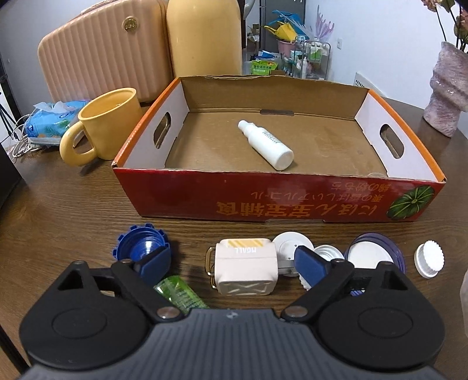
**Question:** If you counted objects on each side of the photo's vertical midline, which side's count, right or left, would leave out the worktop located at (58, 228)?
**Answer:** right

**Question:** After exchanging the two side halves of this picture, would the left half contain the worktop located at (58, 228)?
**Answer:** no

**Question:** If the photo is cropped starting at the lower edge, would the white bottle located at (266, 144) be removed before the worktop located at (58, 228)?
**Answer:** no

